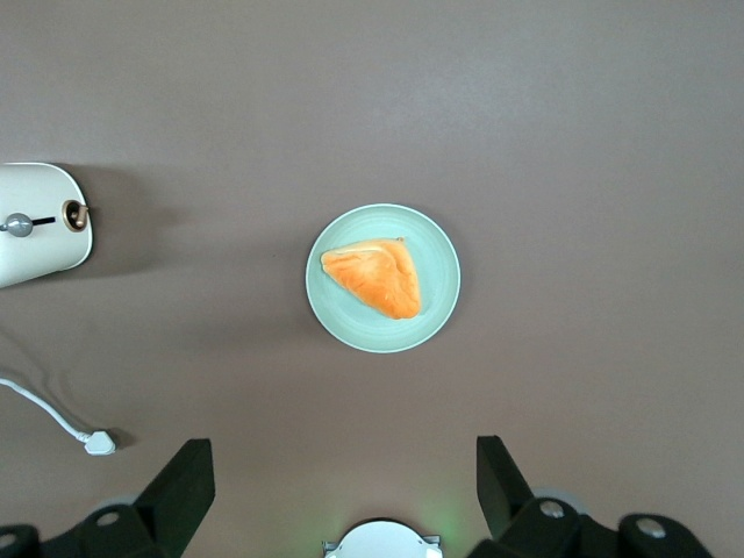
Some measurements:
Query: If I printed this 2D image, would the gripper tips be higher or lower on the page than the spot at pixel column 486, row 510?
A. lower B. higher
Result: B
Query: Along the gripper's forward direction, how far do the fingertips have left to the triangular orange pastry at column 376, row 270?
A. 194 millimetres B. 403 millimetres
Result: B
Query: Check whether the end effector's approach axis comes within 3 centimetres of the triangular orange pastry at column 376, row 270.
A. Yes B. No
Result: A
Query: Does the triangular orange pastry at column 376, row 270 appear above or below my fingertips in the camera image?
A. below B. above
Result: B
